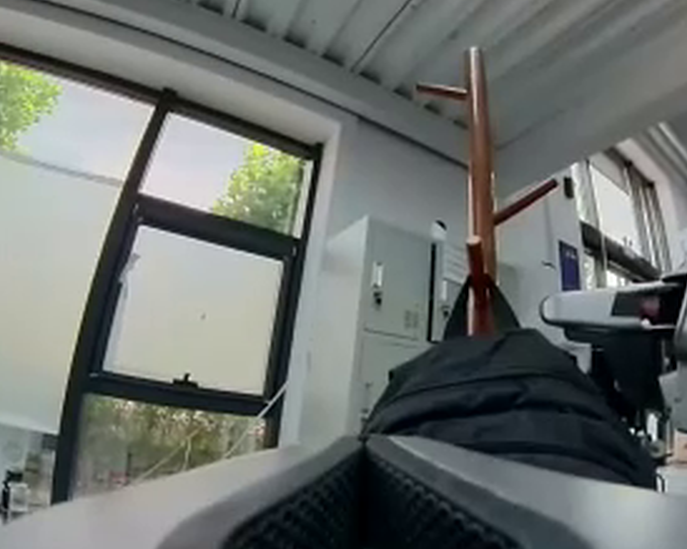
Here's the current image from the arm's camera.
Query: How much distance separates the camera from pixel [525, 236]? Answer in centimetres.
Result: Somewhere near 273.5 cm.
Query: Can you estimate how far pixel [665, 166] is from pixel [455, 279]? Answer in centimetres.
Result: Best guess: 655.3 cm.
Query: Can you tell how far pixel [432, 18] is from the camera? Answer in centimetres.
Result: Estimated at 169.0 cm.
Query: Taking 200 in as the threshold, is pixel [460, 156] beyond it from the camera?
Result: no
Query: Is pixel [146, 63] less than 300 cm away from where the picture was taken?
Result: yes
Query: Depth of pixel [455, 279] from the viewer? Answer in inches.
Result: Around 62.6 in.
